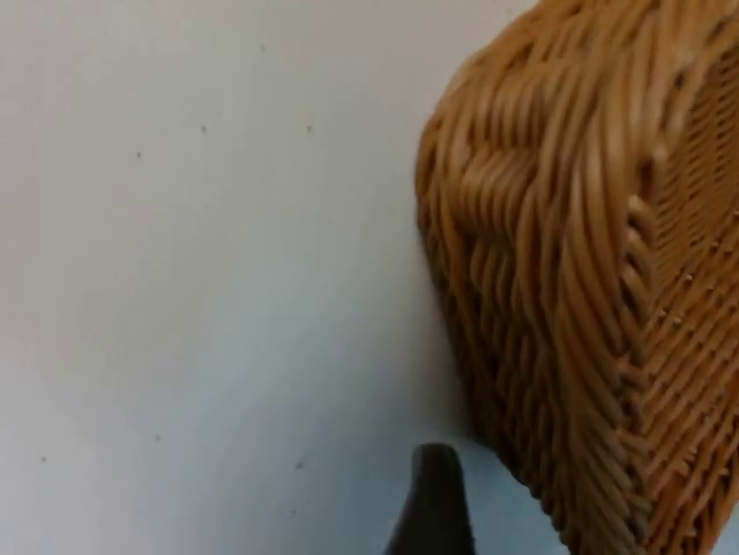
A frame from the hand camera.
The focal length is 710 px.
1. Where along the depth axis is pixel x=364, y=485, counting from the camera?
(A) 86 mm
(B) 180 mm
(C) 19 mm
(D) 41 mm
(B)
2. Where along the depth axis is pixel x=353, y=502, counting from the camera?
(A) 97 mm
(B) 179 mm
(B)
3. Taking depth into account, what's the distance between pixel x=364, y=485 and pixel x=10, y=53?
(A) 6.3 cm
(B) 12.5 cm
(B)
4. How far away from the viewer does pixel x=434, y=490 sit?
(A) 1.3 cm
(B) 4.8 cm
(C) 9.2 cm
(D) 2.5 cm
(C)
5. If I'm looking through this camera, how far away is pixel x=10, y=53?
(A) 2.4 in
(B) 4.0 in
(B)
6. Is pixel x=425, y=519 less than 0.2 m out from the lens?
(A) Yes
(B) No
(A)
